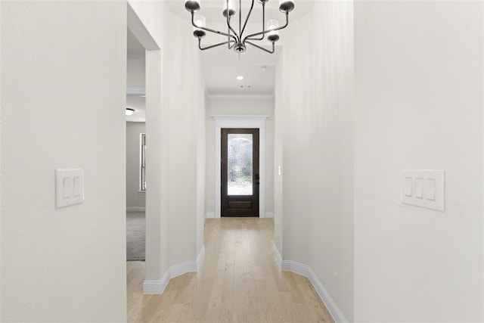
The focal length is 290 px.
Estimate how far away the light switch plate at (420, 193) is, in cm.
91.2
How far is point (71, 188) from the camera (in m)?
1.021
